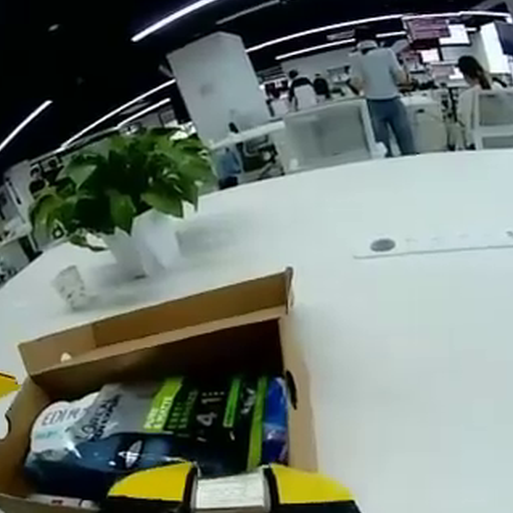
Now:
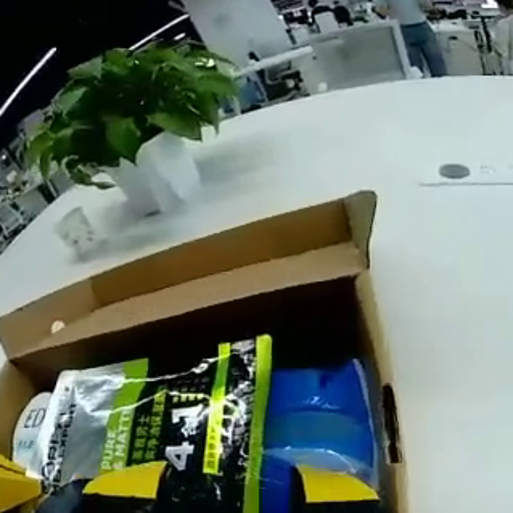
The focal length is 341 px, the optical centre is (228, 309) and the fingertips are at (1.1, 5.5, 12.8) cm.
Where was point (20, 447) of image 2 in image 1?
[37, 438]
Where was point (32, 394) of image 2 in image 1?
[49, 402]
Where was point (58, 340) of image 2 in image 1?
[68, 363]
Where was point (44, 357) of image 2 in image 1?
[56, 375]
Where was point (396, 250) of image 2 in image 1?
[327, 311]
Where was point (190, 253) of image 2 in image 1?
[168, 310]
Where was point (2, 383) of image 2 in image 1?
[24, 392]
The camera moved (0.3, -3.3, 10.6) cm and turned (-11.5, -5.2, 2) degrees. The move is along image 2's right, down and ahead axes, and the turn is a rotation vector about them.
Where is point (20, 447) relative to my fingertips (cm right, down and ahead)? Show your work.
Match in image 1: (37, 438)
Lens distortion: noticeable, but triangulation still works here
With the camera's turn undone = (37, 438) rotated by (11.5, 5.2, -2) degrees = (87, 366)
Shift in y = 366 − 447 = -81 px
Pixels from centre = 366 − 309 = 57 px
Depth = (focal length × move down − pixels from centre × move ahead) ÷ shift = (341 × (-3.3) − 57 × 10.6) ÷ (-81) = (-1125.3 − 604.2) ÷ (-81) = -1729.5 ÷ (-81) = 21.4 cm
Right of the camera ≈ -16.2 cm
Down from the camera ≈ 10.8 cm
From the fingertips = (right, down, depth) − fingertips = (-16.2, 10.8, 21.4) − (1.1, 5.5, 12.8) = (-17.3, 5.3, 8.6) cm
Between the fingers? no
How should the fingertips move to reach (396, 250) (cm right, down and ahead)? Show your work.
Match in image 1: (327, 311)
Lens distortion: too large to triangulate
Depth by eye ≈ 27.1 cm
Right of the camera ≈ 14.8 cm
Down from the camera ≈ -5.3 cm
From the fingertips = (right, down, depth) − fingertips = (14.8, -5.3, 27.1) − (1.1, 5.5, 12.8) = (13.7, -10.8, 14.3) cm
Between the fingers? no
